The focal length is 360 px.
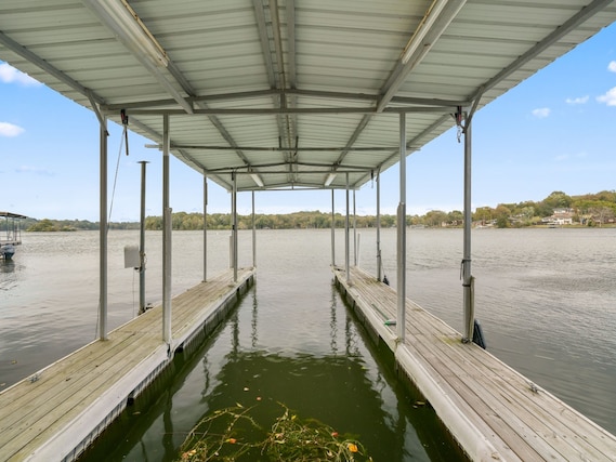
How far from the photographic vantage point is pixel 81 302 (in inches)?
375

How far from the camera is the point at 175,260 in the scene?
21816mm

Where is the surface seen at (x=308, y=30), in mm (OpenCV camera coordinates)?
(-3, -1585, 2867)

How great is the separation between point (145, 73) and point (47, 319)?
22.7 ft

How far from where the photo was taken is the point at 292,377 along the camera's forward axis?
4.62m

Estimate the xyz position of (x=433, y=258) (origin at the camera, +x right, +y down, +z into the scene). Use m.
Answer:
(7.58, 1.64, 22.23)

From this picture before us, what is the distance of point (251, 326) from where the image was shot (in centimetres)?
725

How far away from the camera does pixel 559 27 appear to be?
8.80 ft

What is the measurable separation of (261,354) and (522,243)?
3594 cm

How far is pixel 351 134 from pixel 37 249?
35177 millimetres

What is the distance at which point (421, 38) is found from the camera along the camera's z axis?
257 centimetres

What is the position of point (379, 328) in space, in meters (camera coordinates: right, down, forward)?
(1.07, 1.46, 5.48)

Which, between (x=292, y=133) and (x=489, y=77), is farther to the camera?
(x=292, y=133)

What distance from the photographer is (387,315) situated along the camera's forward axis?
5.93 m

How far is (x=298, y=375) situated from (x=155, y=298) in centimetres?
667

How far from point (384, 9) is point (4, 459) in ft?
12.4

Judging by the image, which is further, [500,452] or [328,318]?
[328,318]

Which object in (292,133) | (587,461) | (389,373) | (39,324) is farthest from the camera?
(39,324)

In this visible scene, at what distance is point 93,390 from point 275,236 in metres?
60.7

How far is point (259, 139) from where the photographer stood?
20.5 feet

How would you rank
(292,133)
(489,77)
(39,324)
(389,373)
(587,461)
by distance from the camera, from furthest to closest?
(39,324), (292,133), (389,373), (489,77), (587,461)

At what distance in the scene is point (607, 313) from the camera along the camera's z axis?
29.0ft

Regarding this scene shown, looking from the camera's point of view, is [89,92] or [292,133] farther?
[292,133]
